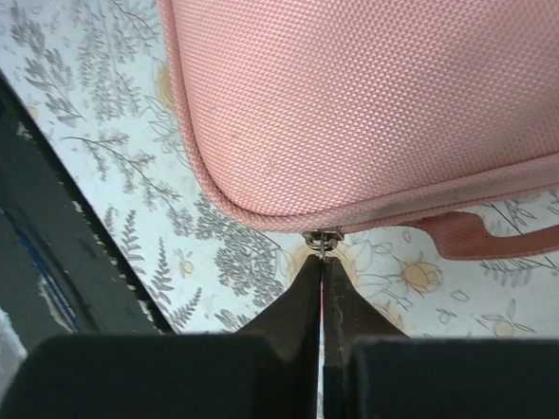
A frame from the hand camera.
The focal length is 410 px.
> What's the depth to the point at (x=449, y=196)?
4.2 in
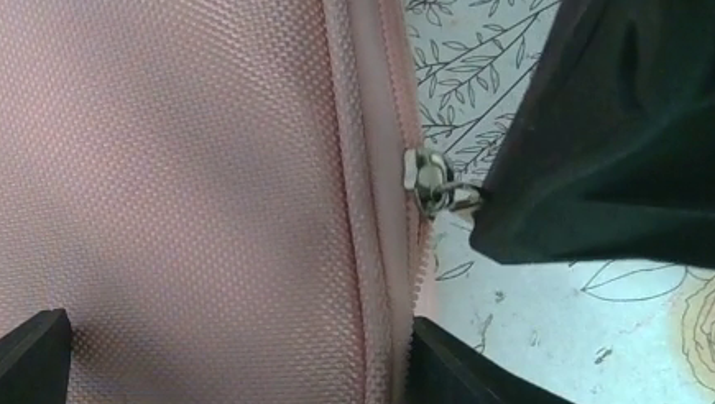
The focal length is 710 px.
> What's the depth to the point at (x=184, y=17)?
5.0 in
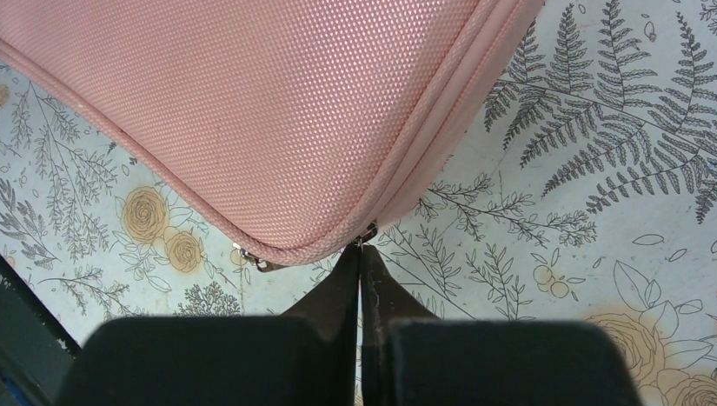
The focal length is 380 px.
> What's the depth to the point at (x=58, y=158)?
11.1 in
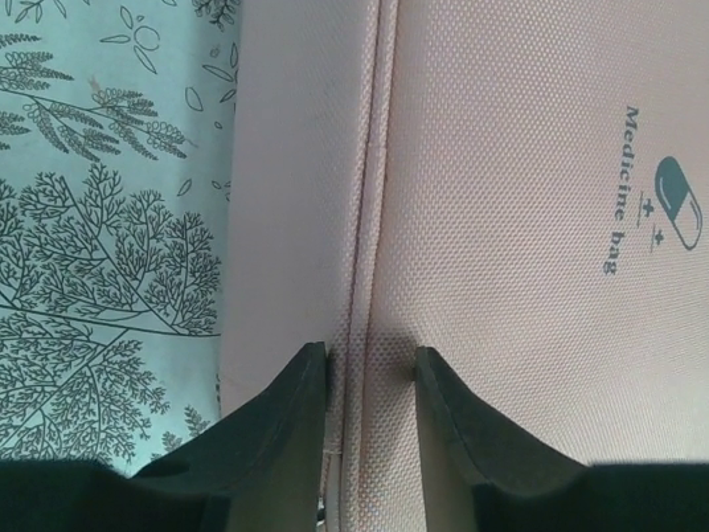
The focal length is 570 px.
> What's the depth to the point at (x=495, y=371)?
6.0 in
